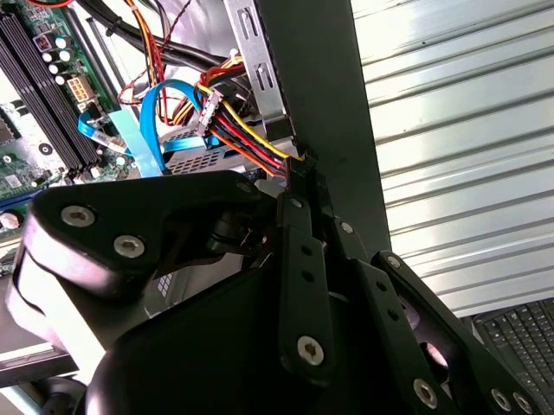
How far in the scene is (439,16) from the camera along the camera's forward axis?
296mm

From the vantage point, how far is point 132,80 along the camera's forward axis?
1.006 ft

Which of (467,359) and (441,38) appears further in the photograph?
(441,38)

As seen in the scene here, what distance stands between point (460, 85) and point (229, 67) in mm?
234

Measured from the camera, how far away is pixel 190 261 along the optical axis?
111mm

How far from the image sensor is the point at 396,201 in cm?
39.2

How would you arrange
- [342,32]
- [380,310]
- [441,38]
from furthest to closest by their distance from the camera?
[441,38], [342,32], [380,310]

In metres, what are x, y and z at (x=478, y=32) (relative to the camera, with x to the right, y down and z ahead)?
(0.182, -0.156, 0.304)

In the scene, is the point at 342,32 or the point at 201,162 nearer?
the point at 342,32

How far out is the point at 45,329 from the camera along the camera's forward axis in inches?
3.23

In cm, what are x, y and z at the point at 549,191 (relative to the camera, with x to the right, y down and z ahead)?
(31.6, -1.7, 39.1)

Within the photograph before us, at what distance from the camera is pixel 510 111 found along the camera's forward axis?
0.341m

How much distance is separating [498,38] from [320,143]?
0.258 meters

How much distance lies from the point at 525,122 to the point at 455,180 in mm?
86

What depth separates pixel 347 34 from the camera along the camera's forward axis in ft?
0.458

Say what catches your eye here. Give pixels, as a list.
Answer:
- blue flat cable (151,130)

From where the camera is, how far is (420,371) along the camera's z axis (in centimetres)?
7.1
